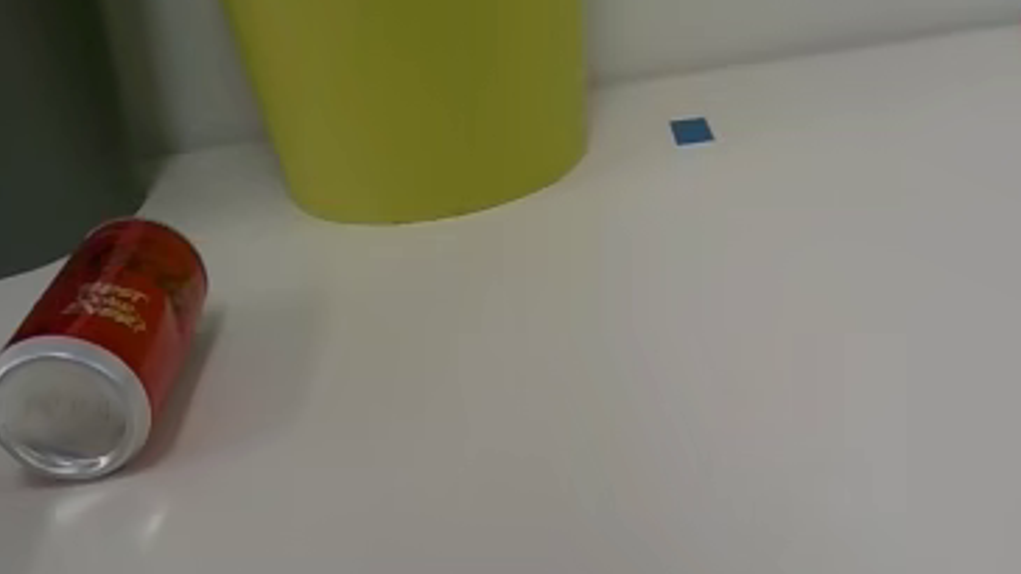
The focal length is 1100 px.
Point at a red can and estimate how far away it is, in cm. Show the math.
Pixel: (96, 362)
Edge pixels: (32, 313), (172, 383)
Size in pixels = sqrt((172 - 32)^2 + (383 - 313)^2) = 157 px
Physical size ≈ 4.9 cm
Distance from the camera = focal length * physical size / size in pixels = 1100 * 4.9 / 157 = 34.3 cm
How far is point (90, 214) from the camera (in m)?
0.558
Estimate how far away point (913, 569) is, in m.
0.269
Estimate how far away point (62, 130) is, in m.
0.534
